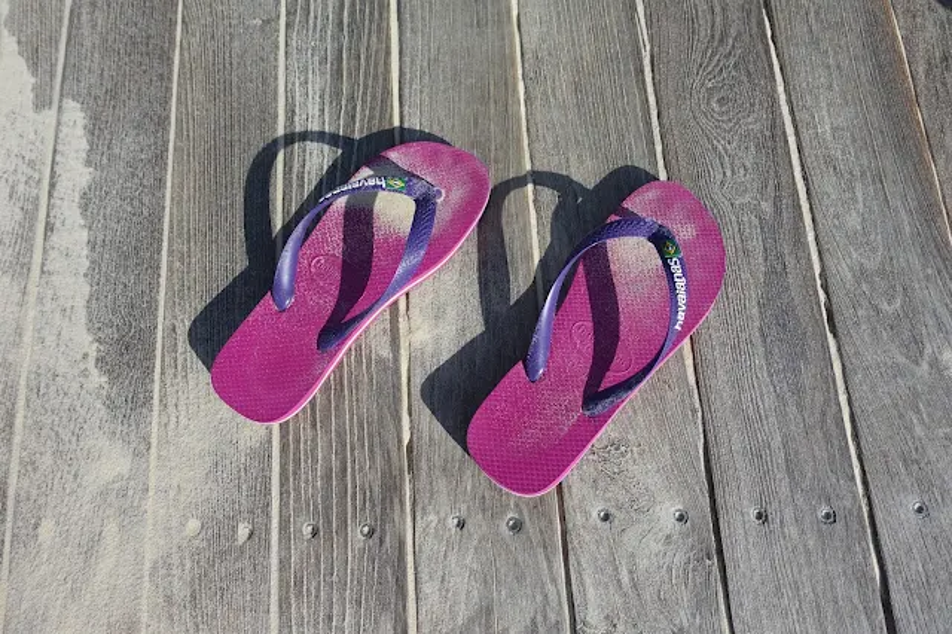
[request] Would you say the pair of flip flops lies more than 47 centimeters from where the camera is? (yes/no)
[reply] yes
[request] What distance is the flip flop at (601, 337) from the camera at?
[reply] 94.0 centimeters
[request] I'd like the distance from the camera to the y-shaped strap at (674, 317).
[reply] 90.5 centimeters
[request] does the camera sit more than 65 centimeters from the surface at (39, 328)
(yes/no)
[reply] yes
[request] please estimate depth for the surface at (119, 421)
[reply] 93.6 centimeters
[request] How far does the surface at (353, 353) lie from the point of view of this shot?
[reply] 95.1 centimeters
[request] distance from camera to the surface at (809, 442)?
[reply] 91.5 centimeters
[request] Estimate the true distance between the flip flop at (601, 337) and the y-shaped strap at (674, 317).
[reply] 6.0 centimeters
